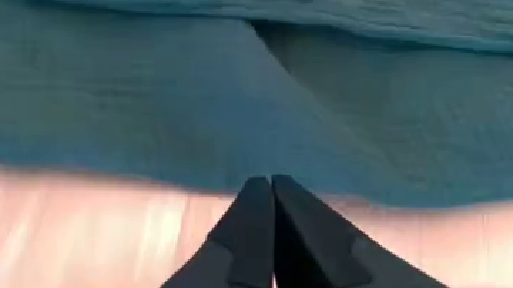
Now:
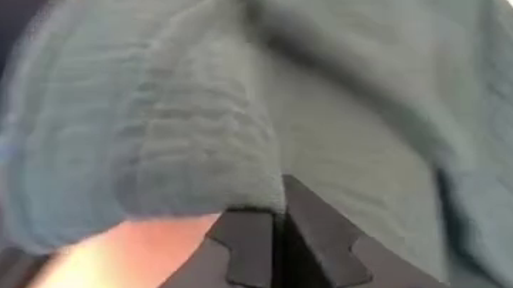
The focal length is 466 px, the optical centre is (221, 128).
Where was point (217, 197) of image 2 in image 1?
moved
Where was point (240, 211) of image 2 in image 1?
on the gripper
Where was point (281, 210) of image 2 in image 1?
on the gripper
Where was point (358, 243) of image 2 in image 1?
on the gripper
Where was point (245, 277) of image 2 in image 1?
on the gripper
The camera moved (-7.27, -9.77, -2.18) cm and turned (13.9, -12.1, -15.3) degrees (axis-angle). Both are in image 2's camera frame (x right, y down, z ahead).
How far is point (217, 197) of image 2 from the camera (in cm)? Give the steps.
Match in image 1: it moved, so can't triangulate
Depth by eye ~ 9.4 cm
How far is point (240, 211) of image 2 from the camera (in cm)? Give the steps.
Match in image 1: it moves with the camera, so can't triangulate
Depth by eye ~ 8.5 cm
